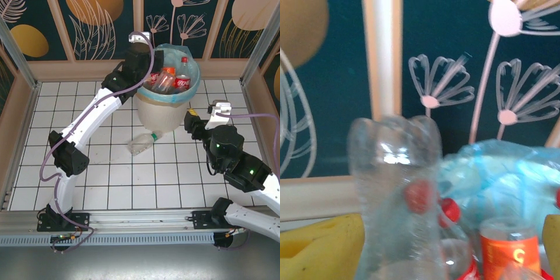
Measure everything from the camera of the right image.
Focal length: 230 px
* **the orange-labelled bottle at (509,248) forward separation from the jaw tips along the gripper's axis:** 7.7 cm
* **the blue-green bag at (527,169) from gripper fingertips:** 18.6 cm
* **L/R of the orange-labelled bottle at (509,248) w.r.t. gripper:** right
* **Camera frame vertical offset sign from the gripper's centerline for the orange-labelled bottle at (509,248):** down
